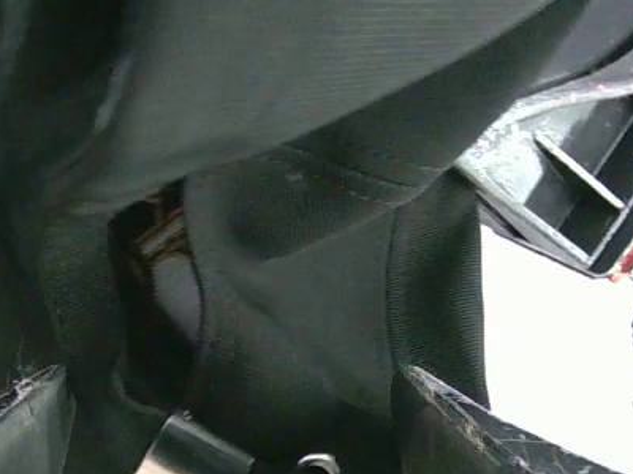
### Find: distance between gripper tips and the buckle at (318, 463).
0.04 meters

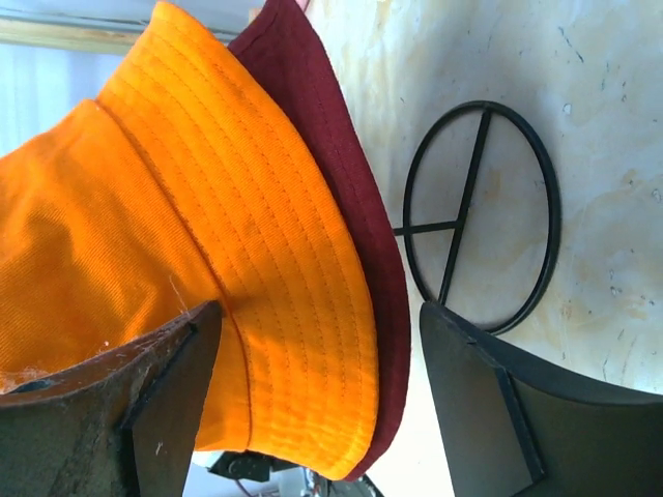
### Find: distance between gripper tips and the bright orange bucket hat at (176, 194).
0.06 meters

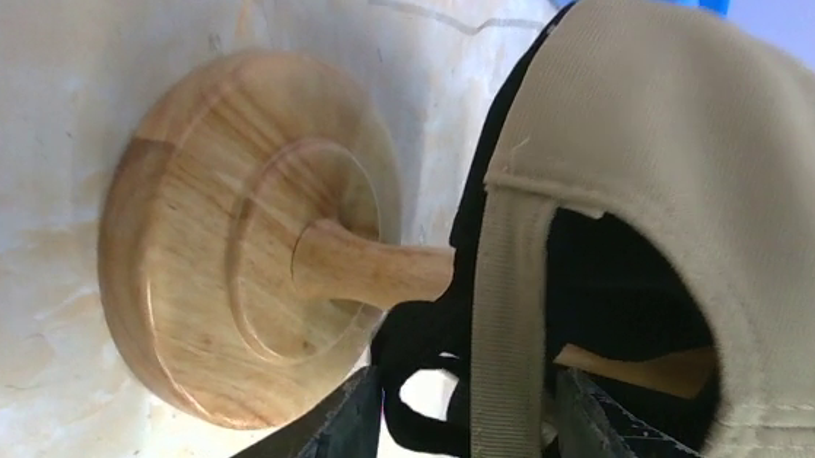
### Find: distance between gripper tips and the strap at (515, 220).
0.05 meters

